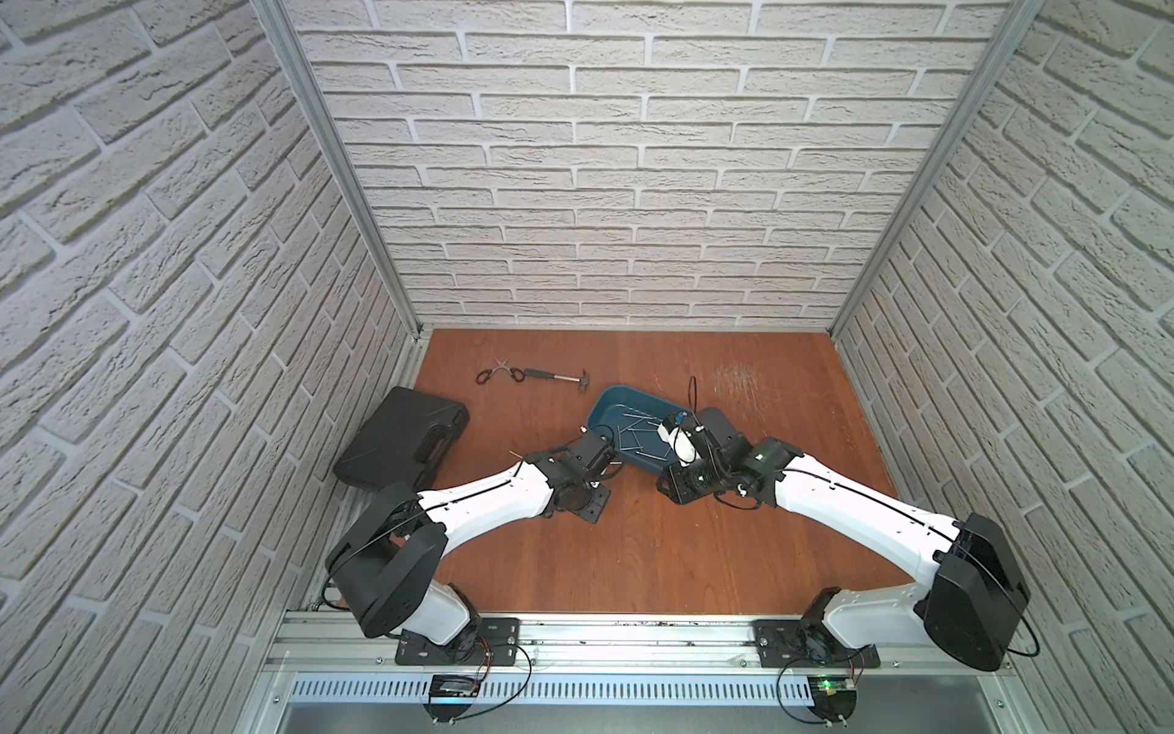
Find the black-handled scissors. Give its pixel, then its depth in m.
(483, 377), 1.120 m
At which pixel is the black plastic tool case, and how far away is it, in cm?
(407, 425), 96.5 cm
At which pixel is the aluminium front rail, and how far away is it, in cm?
(559, 662), 74.8 cm
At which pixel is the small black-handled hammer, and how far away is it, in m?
(583, 381), 1.103 m
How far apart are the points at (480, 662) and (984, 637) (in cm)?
68.5
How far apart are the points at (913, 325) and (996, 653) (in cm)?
72.5
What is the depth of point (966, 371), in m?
0.819
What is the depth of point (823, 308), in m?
1.213
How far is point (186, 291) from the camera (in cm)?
57.5
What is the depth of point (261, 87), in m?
0.706
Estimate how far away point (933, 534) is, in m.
0.449
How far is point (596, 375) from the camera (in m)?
1.131
